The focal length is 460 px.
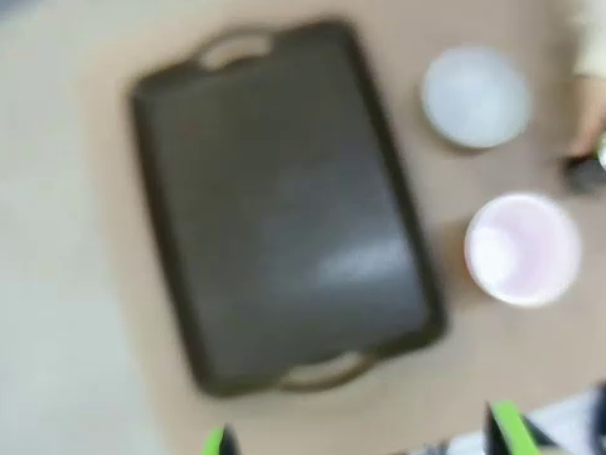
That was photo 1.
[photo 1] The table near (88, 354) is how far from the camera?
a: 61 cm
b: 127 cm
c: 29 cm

a: 61 cm

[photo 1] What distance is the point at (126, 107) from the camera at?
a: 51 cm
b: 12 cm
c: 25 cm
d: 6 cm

a: 51 cm

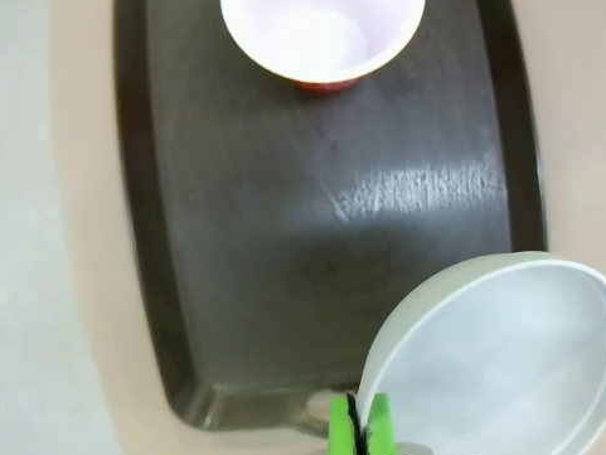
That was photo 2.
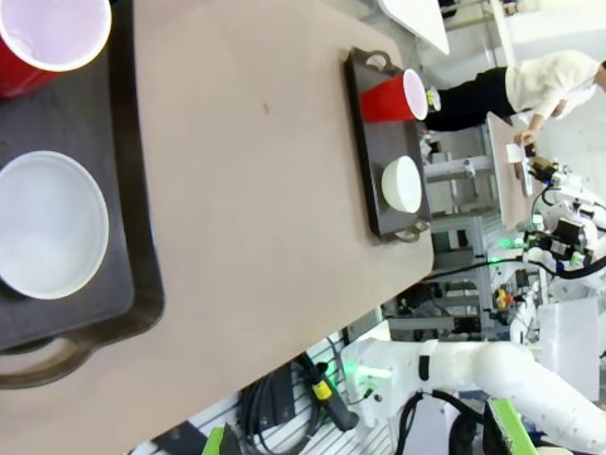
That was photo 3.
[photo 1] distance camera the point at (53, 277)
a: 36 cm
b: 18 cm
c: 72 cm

c: 72 cm

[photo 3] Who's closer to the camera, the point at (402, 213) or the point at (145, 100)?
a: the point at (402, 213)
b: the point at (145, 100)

b: the point at (145, 100)

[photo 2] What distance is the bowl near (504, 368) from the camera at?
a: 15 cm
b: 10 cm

a: 15 cm

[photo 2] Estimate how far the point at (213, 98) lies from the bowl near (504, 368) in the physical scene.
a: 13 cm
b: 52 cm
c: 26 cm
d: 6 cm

c: 26 cm

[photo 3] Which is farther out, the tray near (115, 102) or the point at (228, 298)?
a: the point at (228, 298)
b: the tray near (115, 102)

a: the point at (228, 298)

